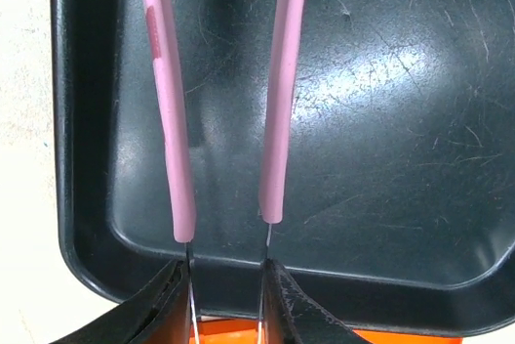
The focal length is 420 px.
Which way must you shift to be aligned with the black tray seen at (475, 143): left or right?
right

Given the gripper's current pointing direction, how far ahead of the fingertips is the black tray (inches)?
2.3

